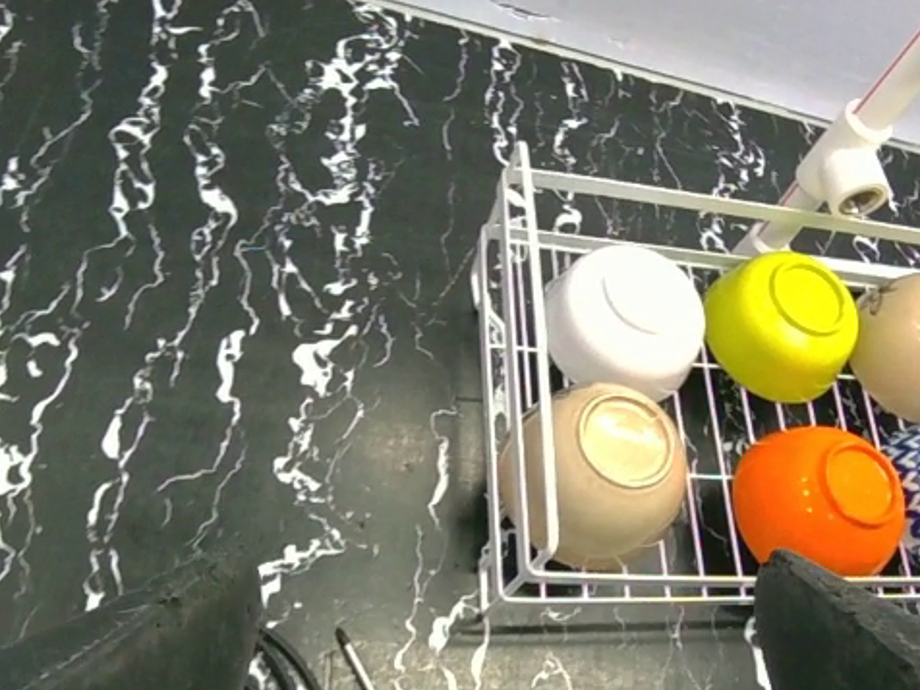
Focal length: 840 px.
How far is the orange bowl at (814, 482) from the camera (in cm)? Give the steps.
Physical size ≈ 10.3 cm
Edges: (733, 501), (903, 501)
Size in the image = 903 - 733 = 170 px
Distance = focal length · physical size / size in the image = 840 · 10.3 / 170 = 50.9 cm
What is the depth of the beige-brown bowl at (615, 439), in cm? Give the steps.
Physical size ≈ 9.6 cm
Edges: (548, 405), (643, 545)
Size in the image = √((643 - 548)² + (545 - 405)²) = 169 px
Distance = focal length · physical size / size in the image = 840 · 9.6 / 169 = 47.7 cm
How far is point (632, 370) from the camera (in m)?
0.519
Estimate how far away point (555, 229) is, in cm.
65.2
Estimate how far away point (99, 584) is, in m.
0.461
